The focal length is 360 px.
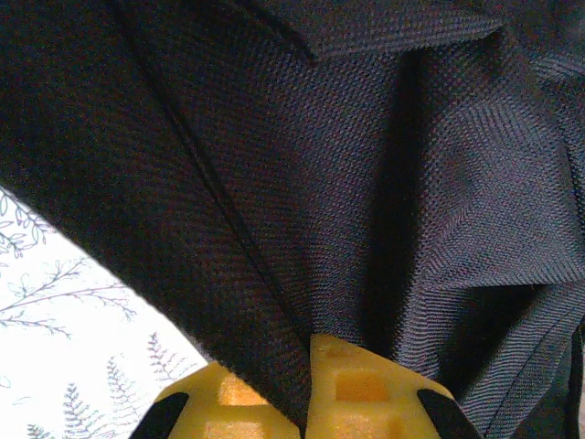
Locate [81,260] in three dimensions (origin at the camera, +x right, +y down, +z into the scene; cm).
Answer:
(-8.4, 1.6, 13.8)

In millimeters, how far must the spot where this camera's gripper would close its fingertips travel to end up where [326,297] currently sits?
26

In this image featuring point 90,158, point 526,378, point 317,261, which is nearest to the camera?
point 90,158

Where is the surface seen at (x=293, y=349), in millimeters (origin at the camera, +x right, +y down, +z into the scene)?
(0, 29, 79)

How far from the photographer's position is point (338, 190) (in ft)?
0.39

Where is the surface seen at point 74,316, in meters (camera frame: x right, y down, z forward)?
(-0.090, 0.039, 0.144)

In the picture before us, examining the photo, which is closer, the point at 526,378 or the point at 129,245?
the point at 129,245

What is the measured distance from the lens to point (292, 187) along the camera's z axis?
0.360 ft

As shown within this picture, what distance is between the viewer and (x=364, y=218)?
0.12 metres

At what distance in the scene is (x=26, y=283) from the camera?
0.427 ft

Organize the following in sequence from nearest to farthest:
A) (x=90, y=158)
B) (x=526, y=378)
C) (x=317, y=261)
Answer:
(x=90, y=158), (x=317, y=261), (x=526, y=378)

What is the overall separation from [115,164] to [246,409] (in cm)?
4.9

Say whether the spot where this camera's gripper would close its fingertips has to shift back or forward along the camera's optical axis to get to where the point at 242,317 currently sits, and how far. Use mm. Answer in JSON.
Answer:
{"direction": "back", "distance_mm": 24}

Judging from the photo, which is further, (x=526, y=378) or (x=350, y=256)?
(x=526, y=378)

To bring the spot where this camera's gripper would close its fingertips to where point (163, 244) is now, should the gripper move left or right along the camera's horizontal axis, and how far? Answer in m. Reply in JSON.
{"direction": "left", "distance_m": 0.026}

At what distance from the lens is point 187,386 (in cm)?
6.6

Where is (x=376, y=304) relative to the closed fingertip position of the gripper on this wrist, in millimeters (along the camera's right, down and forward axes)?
(26, -6, 28)

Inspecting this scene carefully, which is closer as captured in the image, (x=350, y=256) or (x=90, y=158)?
(x=90, y=158)

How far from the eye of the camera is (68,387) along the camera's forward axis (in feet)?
0.50

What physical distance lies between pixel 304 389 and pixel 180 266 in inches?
1.26

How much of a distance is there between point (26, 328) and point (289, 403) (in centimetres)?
12.7

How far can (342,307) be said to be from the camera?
0.393 ft

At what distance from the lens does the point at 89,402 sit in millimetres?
160

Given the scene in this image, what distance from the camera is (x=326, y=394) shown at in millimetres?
65

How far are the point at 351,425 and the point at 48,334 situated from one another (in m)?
0.14

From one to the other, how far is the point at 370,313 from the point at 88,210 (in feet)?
0.31

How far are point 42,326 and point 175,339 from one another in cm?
5.7
